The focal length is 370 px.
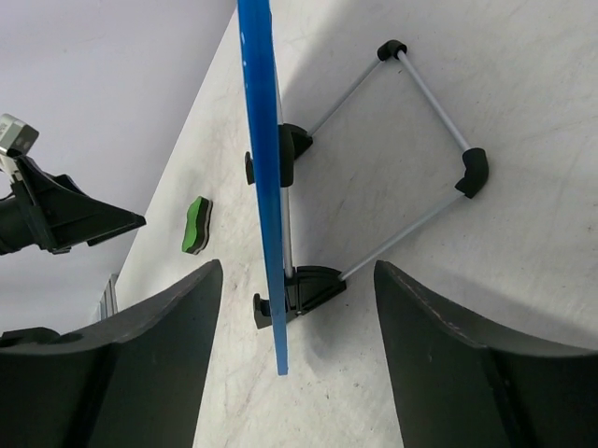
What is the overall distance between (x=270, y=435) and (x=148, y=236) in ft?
1.76

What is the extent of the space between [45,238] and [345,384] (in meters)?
0.33

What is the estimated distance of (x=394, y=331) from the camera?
0.391ft

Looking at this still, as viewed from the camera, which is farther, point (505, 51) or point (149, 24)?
point (149, 24)

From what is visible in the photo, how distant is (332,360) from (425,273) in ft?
0.27

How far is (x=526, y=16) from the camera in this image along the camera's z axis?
0.19 metres

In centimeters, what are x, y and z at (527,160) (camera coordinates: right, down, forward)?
(10.6, -3.2, 16.9)

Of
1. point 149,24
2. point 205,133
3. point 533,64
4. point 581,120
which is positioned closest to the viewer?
point 581,120

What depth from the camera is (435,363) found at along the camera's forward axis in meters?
0.08

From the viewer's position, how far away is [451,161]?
0.20m

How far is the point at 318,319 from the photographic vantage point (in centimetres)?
24.7

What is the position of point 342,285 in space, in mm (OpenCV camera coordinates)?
(27, 36, 234)

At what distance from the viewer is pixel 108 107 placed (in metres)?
0.73

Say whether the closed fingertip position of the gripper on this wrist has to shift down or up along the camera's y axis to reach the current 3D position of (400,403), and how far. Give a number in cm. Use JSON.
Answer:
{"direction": "down", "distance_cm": 3.7}

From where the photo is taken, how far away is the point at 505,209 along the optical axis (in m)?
0.17

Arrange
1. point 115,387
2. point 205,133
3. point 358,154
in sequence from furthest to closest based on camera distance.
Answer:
point 205,133
point 358,154
point 115,387

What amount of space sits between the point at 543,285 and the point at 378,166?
0.13 m

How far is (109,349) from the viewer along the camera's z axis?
6.4cm

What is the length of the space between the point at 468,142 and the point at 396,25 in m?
0.14

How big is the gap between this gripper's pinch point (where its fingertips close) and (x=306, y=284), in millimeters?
84

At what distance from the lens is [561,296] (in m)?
0.14

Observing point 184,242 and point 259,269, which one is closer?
point 259,269

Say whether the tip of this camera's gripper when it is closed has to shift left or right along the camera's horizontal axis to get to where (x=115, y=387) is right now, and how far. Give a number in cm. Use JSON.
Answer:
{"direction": "left", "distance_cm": 3.2}

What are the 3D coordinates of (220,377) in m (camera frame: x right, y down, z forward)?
(-0.071, 0.132, 0.323)

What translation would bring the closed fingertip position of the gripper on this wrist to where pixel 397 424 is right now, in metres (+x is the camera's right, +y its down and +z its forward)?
(0.049, 0.079, 0.029)

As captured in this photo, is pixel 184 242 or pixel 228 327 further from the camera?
pixel 184 242

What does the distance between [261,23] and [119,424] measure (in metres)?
0.08
